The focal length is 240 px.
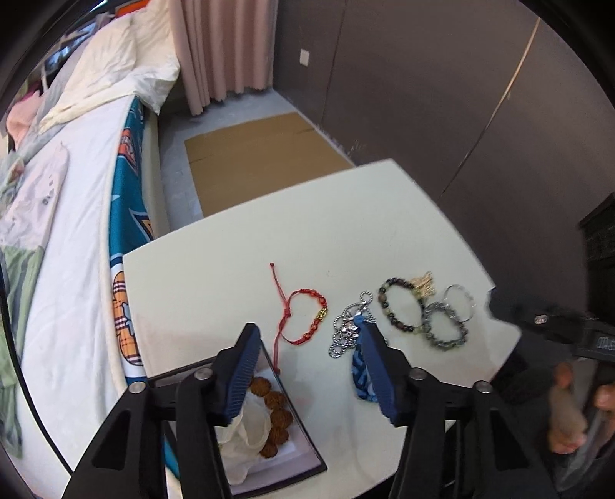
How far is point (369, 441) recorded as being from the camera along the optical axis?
0.180 metres

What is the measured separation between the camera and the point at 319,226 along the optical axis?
288 mm

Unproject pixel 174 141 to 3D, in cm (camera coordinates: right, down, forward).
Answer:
(-74.1, -69.2, 101.3)

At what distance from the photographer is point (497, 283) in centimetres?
56.8

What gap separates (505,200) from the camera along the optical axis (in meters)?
0.459

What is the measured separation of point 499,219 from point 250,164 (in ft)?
3.189

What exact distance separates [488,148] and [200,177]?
1.063 m

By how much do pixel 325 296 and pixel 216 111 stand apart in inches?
58.94

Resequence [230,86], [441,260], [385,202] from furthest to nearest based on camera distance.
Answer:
[230,86]
[385,202]
[441,260]

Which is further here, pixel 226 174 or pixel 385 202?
pixel 226 174

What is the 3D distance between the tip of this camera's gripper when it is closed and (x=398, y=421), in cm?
7.6

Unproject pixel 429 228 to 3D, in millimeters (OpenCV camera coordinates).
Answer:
(172, -54, 306)

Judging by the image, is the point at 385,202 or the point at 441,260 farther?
the point at 385,202

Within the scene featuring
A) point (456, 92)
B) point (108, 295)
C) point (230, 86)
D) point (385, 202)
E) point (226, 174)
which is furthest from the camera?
point (230, 86)

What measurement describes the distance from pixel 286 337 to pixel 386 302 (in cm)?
11.5

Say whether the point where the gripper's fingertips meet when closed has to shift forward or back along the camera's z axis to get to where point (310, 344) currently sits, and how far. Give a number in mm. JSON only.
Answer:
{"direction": "forward", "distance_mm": 94}

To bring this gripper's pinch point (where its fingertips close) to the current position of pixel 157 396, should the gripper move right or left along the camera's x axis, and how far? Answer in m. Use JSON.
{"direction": "left", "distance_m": 0.052}

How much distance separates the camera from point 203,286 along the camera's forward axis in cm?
23.7

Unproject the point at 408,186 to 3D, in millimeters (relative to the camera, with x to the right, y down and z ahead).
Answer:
(159, -129, 340)

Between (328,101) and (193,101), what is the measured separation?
28.96 inches

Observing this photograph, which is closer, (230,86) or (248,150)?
(248,150)

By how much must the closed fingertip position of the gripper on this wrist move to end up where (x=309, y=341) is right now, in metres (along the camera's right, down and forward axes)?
(0.000, 0.039, 0.094)

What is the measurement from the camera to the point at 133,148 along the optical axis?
452 millimetres

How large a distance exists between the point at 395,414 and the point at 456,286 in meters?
0.265

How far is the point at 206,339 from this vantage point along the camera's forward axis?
8.37 inches

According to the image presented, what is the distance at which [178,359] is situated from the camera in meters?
0.198

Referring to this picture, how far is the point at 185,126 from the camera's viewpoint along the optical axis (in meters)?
1.079
